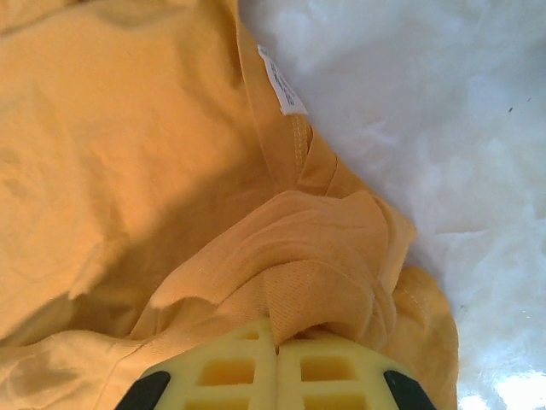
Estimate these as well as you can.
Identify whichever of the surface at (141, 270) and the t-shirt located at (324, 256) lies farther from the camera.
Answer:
The surface at (141, 270).
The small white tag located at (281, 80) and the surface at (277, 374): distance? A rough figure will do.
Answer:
Around 16 cm.
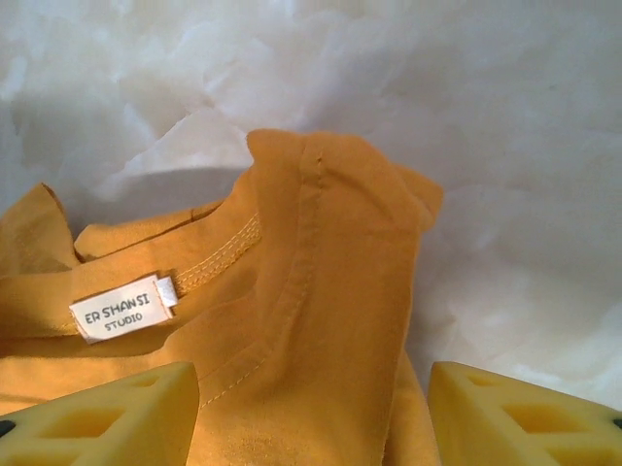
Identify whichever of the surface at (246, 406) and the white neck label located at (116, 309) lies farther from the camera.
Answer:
The white neck label located at (116, 309).
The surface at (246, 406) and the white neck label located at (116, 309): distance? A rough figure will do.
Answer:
Around 7 cm.
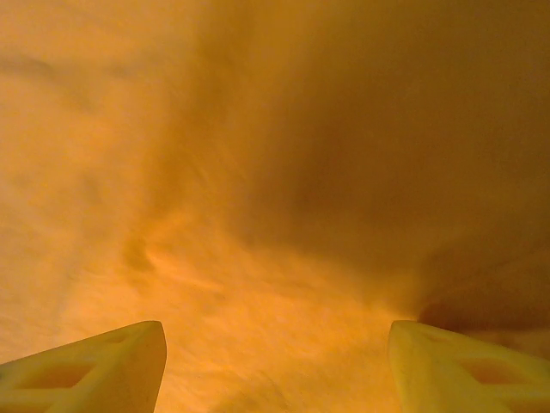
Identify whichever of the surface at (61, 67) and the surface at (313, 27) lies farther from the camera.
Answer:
The surface at (61, 67).
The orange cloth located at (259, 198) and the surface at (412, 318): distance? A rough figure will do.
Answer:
Around 6 cm.
